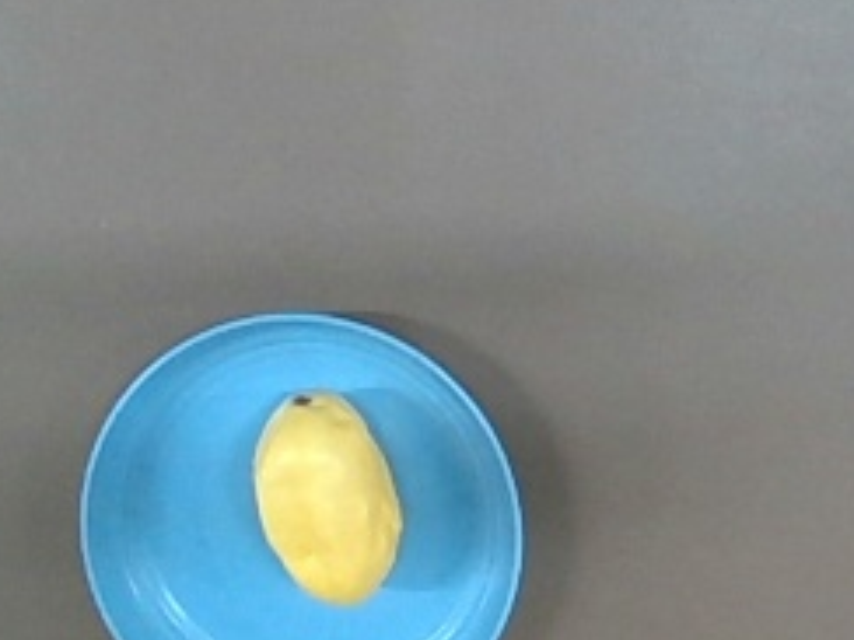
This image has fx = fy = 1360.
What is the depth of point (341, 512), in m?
0.553
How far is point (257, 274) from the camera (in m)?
0.609
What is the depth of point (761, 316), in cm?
59.9
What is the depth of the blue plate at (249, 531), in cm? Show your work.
True size ≈ 19.6 cm
Endpoints: (82, 531), (519, 531)
Size in pixels = 519 − 82 = 437 px
Depth = focal length × true size ÷ size in pixels = 1360 × 19.6 ÷ 437 = 61.0 cm
